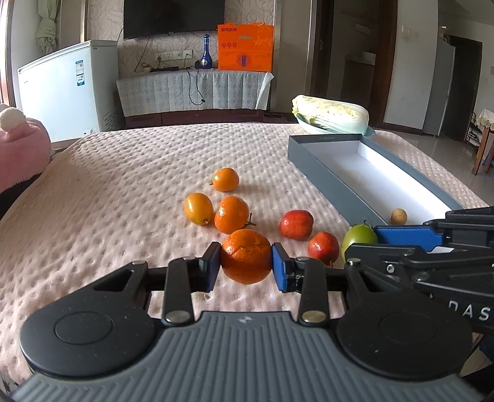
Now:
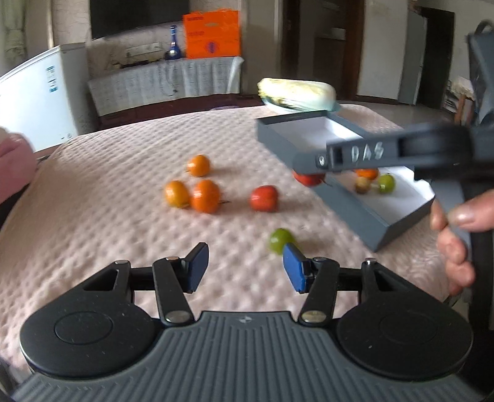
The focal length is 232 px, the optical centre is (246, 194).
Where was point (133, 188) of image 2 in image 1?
[150, 195]
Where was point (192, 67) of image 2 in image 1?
[222, 79]
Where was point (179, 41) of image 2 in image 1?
[211, 51]
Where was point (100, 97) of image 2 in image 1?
[127, 98]
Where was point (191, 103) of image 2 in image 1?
[218, 114]
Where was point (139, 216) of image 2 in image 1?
[152, 227]
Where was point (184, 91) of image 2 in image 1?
[212, 102]
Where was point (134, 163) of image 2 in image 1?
[153, 168]
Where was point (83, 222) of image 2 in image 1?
[90, 224]
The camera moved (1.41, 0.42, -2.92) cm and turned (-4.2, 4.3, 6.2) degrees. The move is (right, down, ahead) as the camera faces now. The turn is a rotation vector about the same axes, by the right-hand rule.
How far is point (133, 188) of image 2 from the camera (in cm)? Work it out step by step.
Same point in image 1: (150, 195)
Lens distortion: too large to triangulate
Estimated depth ≈ 31.7 cm
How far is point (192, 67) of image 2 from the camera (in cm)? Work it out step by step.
Same point in image 1: (222, 79)
Lens distortion: too large to triangulate
Estimated depth ≈ 152.8 cm
